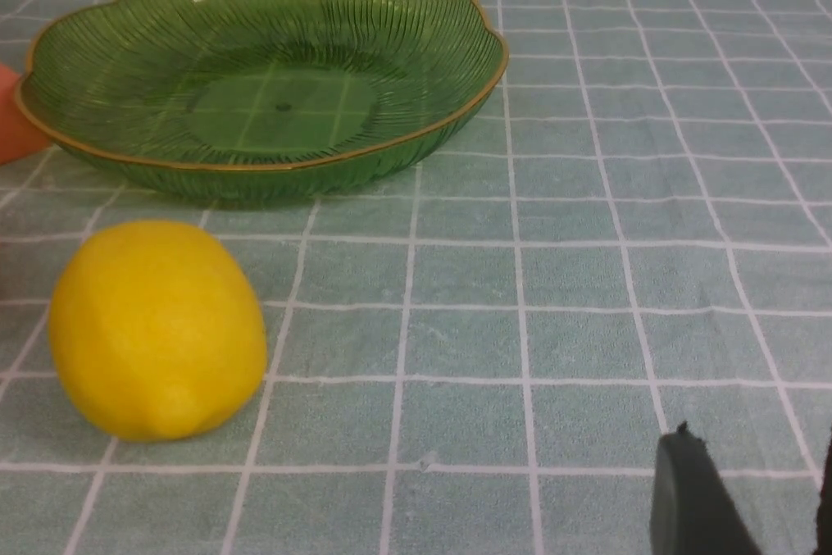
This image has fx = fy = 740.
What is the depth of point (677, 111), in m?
0.441
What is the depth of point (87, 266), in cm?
23.9
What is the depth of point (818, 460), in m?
0.261
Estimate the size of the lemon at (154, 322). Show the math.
True size ≈ 7.6 cm
Opposite edges: (134, 222), (178, 439)
Apparent size = √((178 − 134)² + (439 − 222)²) = 221 px
